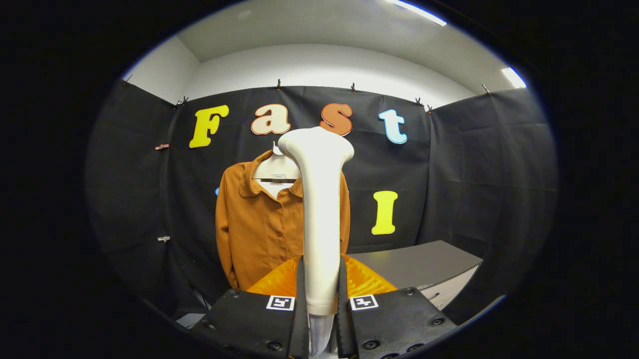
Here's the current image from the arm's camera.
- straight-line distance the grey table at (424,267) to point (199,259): 1.244 m.
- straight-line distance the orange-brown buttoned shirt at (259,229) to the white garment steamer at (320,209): 0.400 m.
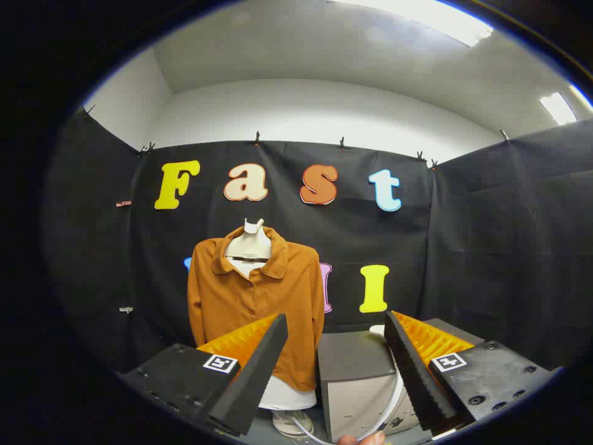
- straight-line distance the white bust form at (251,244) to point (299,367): 0.468 m.
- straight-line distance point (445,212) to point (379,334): 0.904 m.
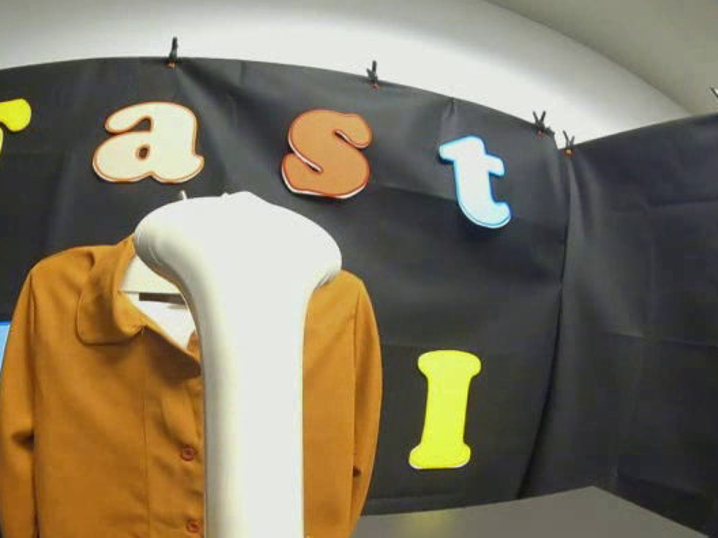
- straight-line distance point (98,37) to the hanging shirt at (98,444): 1.122 m.
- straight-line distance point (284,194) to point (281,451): 0.868 m.
